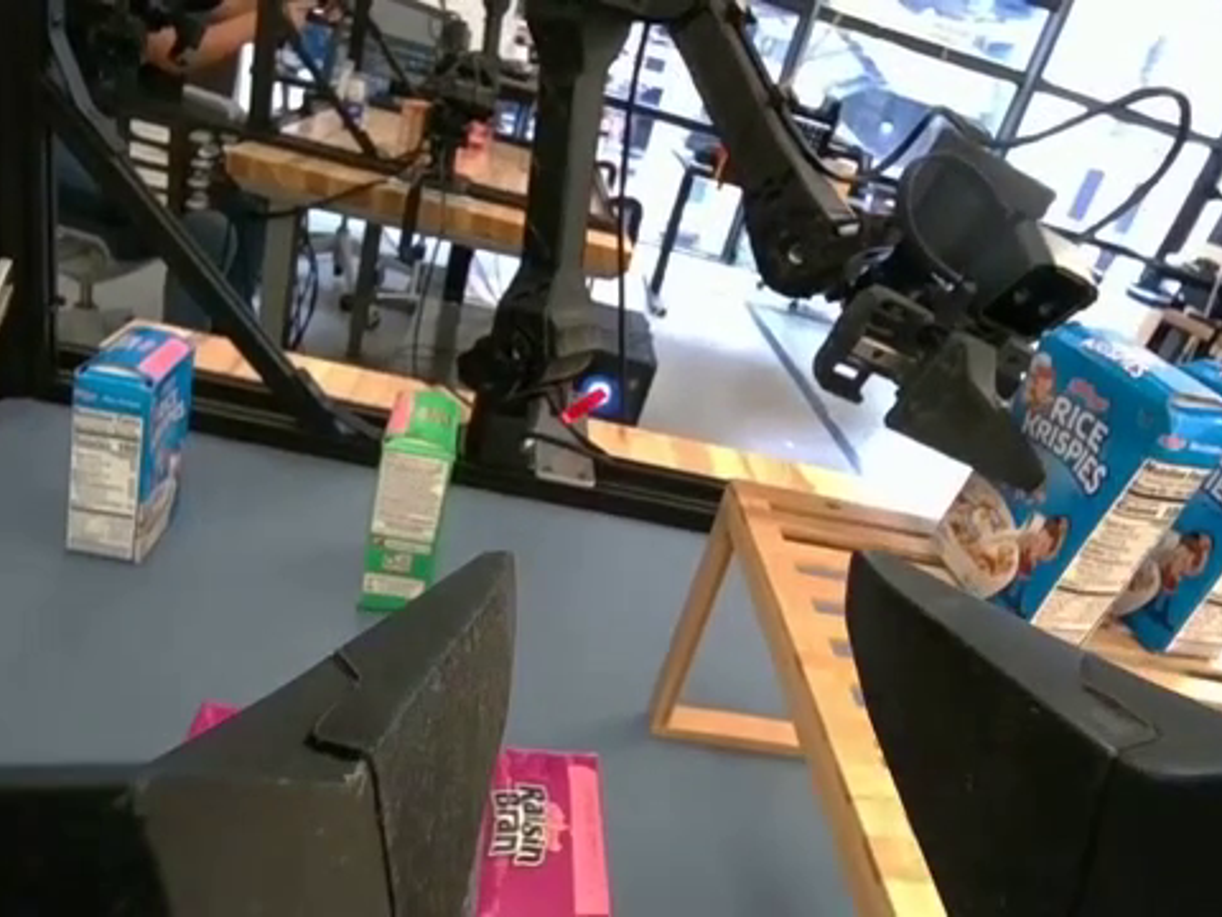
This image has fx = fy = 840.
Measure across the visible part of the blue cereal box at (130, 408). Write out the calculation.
Physical size ≈ 13.7 cm
Edge pixels: (117, 557), (138, 326)
Size in the image = √((138 − 117)² + (557 − 326)²) = 232 px
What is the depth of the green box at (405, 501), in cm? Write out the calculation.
Physical size ≈ 3.8 cm
Edge pixels: (376, 496), (441, 507)
Size in the image = √((441 − 376)² + (507 − 496)²) = 66 px
Distance = focal length × physical size ÷ size in the image = 840 × 3.8 ÷ 66 = 48.4 cm
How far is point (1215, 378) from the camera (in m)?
0.371
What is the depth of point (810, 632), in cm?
32.2
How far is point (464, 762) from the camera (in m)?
0.081
